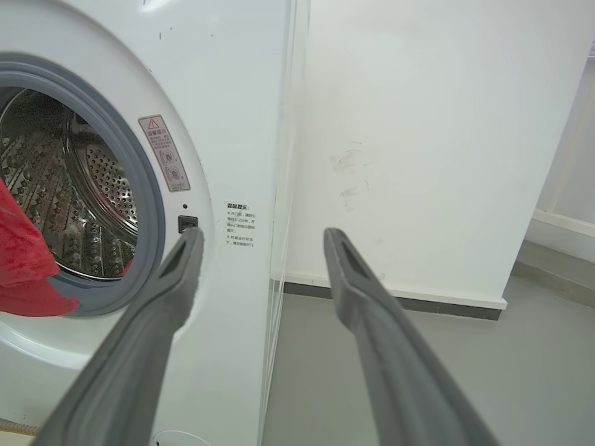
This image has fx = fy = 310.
[request] In the actual world, the spot at (446, 264) is how far from the spot at (189, 342) (mm)? Leave out the unit.
[reply] 823
[request] Find the distance between the spot at (550, 131) and the camera. (Unit: mm) Leave out the unit.
[reply] 814
[request] What depth does the camera see the spot at (189, 342) at (mm)? Leave out the unit.
[reply] 372
[request] Check if the spot at (317, 32) is closer to camera than the spot at (425, 383).
[reply] No.
[request] The spot at (264, 134) is how far from the camera (mm)? Leave out the unit.
[reply] 275
